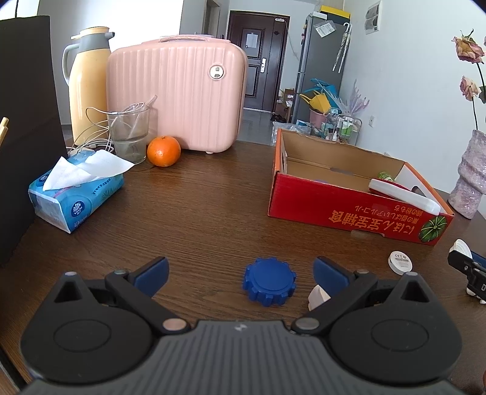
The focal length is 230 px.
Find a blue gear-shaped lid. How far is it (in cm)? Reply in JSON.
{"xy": [269, 286], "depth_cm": 20.5}
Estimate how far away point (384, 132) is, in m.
1.35
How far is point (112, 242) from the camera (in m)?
0.24
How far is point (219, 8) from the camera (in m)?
2.87
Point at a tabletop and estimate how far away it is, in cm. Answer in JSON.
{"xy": [197, 213], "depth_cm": 31.0}
